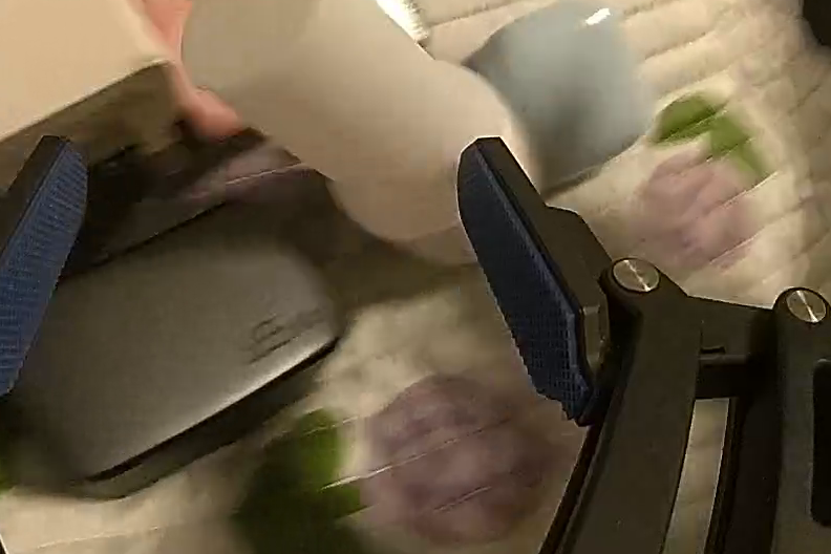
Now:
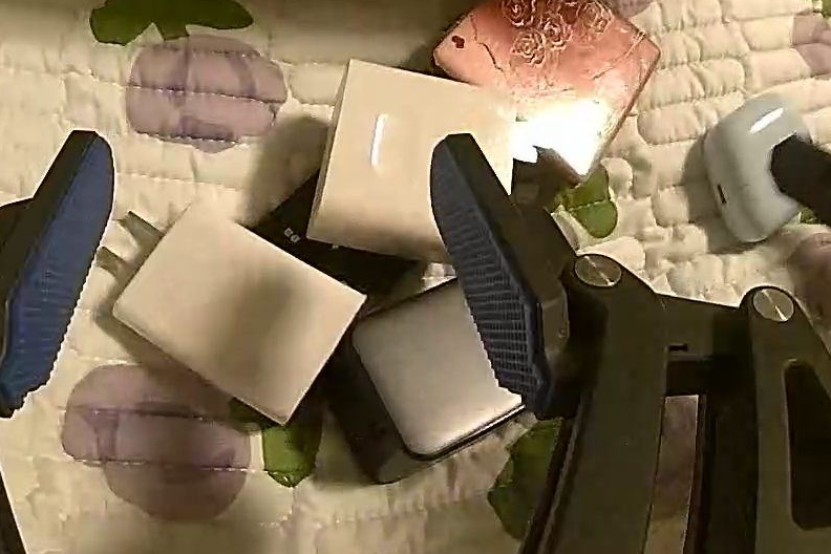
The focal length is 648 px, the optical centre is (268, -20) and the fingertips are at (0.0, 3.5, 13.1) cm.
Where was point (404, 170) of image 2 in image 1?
[29, 98]
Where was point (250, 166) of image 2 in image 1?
out of view
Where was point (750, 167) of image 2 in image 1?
[577, 79]
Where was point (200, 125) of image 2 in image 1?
out of view
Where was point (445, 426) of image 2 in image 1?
[127, 438]
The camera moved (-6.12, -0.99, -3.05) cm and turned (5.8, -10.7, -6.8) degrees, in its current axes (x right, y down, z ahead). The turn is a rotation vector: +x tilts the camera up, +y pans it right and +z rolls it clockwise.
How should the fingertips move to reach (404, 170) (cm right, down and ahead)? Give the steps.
Same point in image 1: (29, 98)
Lens distortion: small
With the camera's turn undone = (29, 98) rotated by (-5.8, 10.7, 6.8) degrees = (140, 138)
Shift in x = 140 − 404 = -264 px
Pixels from centre = 140 − 268 = -128 px
Depth = (focal length × move right − pixels from centre × move ahead) ÷ shift = (648 × (-6.12) − (-128) × (-3.05)) ÷ (-264) = (-3965.76 − 390.4) ÷ (-264) = -4356.16 ÷ (-264) = 16.5 cm
Right of the camera ≈ 3.6 cm
Down from the camera ≈ 5.1 cm
From the fingertips = (right, down, depth) − fingertips = (3.6, 5.1, 16.5) − (0.0, 3.5, 13.1) = (3.6, 1.6, 3.4) cm
Between the fingers? no
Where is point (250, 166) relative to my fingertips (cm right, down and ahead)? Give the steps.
Same point in image 1: out of view, so can't triangulate
Estimated depth ≈ 18.6 cm
Right of the camera ≈ -0.5 cm
Down from the camera ≈ 5.5 cm
From the fingertips = (right, down, depth) − fingertips = (-0.5, 5.5, 18.6) − (0.0, 3.5, 13.1) = (-0.5, 2.0, 5.5) cm
Between the fingers? no
